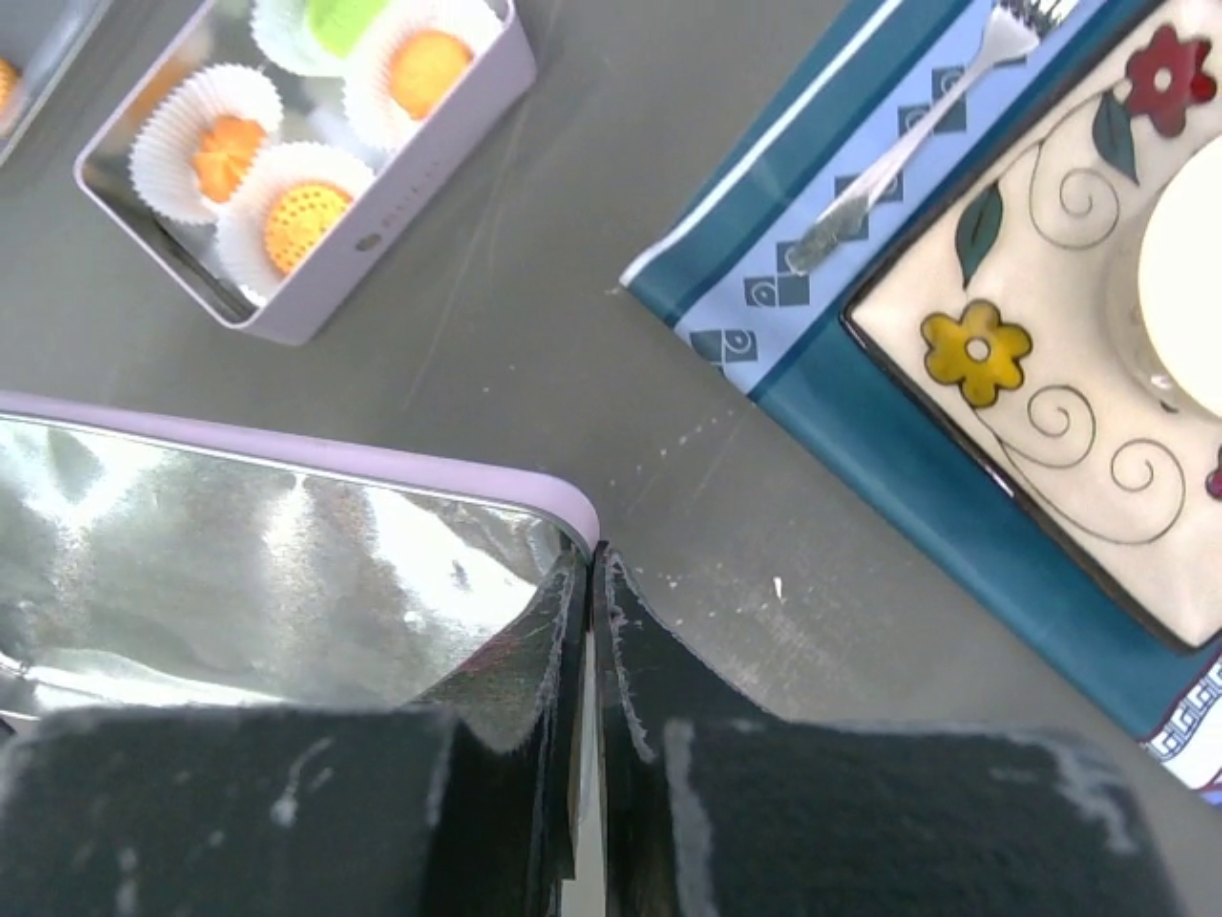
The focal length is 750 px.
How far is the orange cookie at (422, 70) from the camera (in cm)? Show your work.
Real span ≈ 4.0 cm
Edge pixels: (396, 101), (452, 36)
Apparent span = √((452 − 396)² + (101 − 36)²) = 86 px
Distance from the camera = focal length × real span ÷ apparent span = 750 × 4.0 ÷ 86 = 34.9 cm
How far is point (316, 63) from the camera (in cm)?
35.9
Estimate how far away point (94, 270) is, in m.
0.388
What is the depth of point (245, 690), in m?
0.192
